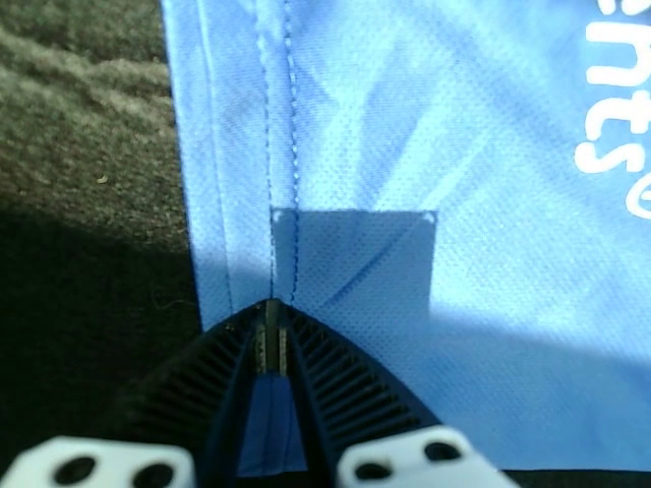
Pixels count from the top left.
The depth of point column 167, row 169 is 11.6 centimetres.
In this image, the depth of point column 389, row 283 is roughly 12.8 centimetres.
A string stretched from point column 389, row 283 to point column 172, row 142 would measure 6.8 centimetres.
